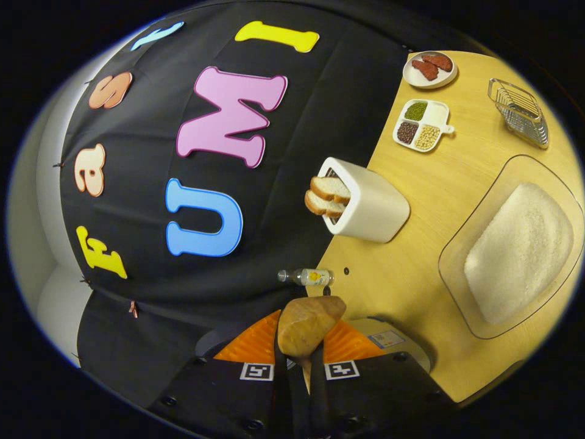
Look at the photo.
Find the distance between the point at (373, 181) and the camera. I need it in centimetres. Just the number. 41.0
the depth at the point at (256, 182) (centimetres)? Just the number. 63.2
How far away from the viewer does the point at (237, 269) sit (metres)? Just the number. 0.797
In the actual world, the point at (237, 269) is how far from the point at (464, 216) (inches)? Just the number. 31.7
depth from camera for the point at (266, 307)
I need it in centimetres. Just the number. 90.3
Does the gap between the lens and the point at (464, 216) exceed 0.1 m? yes
